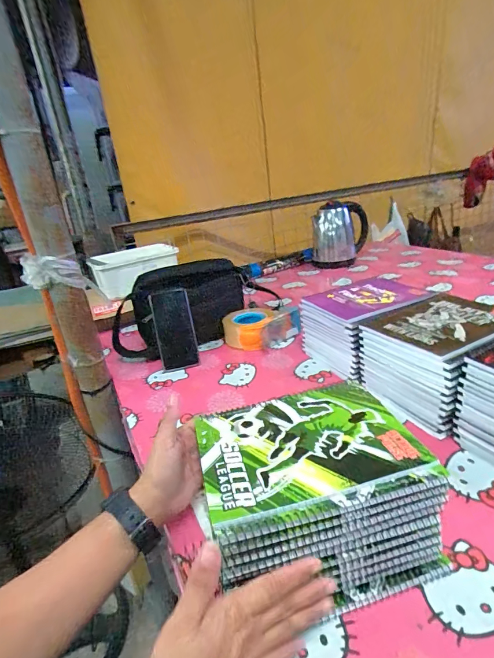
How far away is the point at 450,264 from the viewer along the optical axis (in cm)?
122.1

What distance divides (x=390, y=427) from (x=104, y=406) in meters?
0.55

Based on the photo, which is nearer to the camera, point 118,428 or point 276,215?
point 118,428

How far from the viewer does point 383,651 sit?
0.30m

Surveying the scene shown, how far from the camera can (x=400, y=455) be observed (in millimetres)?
332

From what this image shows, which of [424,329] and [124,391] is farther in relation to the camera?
[124,391]

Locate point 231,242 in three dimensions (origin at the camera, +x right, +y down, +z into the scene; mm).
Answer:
(-63, -341, 1475)

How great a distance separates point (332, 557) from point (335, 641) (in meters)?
0.06

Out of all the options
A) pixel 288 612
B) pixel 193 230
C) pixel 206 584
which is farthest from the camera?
pixel 193 230

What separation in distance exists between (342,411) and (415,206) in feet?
5.39

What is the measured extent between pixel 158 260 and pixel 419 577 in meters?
0.90

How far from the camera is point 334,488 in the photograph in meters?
0.31

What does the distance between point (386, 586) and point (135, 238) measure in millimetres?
1184

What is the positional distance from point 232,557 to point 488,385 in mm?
347

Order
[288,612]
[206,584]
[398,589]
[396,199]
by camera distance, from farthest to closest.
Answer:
[396,199], [398,589], [288,612], [206,584]

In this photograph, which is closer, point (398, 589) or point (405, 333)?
point (398, 589)

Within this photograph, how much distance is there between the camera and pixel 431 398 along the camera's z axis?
1.630ft

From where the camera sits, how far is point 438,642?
298 mm

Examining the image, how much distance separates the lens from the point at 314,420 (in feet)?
1.29

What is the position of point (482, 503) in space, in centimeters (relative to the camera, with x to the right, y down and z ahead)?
(25.6, 19.0, 40.5)

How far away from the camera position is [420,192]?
170.5 cm

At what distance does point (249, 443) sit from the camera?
1.220 ft

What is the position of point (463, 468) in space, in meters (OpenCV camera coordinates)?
(0.262, 0.169, 0.452)
